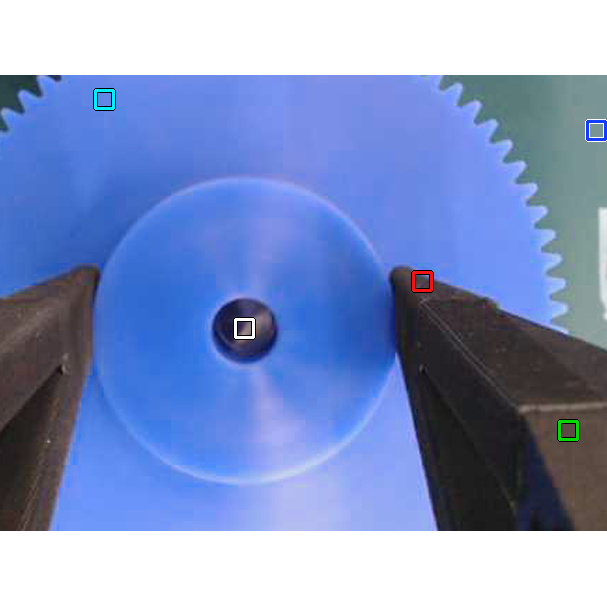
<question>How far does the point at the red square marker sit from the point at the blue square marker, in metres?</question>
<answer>0.111</answer>
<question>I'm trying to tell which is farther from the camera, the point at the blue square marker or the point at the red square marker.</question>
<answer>point at the blue square marker</answer>
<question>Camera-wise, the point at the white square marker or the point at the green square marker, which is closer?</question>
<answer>point at the green square marker</answer>
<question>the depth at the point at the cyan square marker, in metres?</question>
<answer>0.158</answer>
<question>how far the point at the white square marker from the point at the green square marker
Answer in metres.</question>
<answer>0.071</answer>
